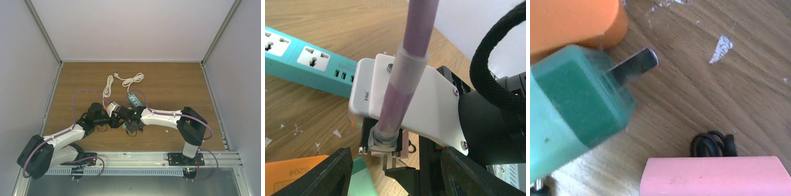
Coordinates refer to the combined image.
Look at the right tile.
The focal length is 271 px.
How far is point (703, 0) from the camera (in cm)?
10.6
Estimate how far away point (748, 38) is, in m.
0.112
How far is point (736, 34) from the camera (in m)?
0.111
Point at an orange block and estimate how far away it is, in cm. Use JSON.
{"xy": [544, 6], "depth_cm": 7.2}
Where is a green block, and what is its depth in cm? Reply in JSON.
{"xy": [544, 123], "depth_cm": 6.9}
